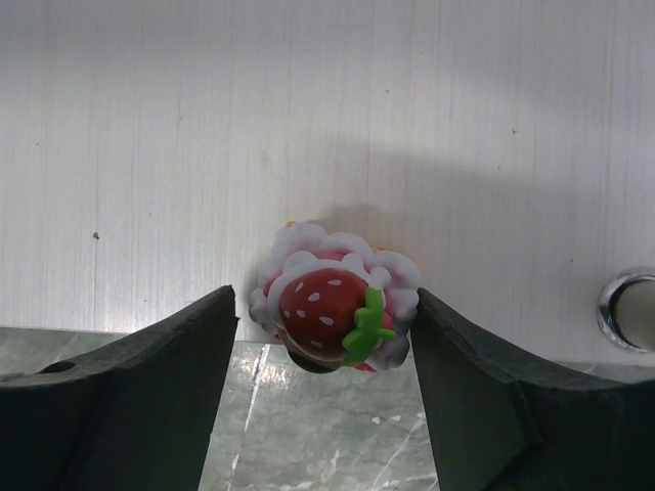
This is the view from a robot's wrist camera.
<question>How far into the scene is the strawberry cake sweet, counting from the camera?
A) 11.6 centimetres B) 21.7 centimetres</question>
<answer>A)</answer>
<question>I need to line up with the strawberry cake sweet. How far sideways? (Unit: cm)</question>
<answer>0.6 centimetres to the right</answer>
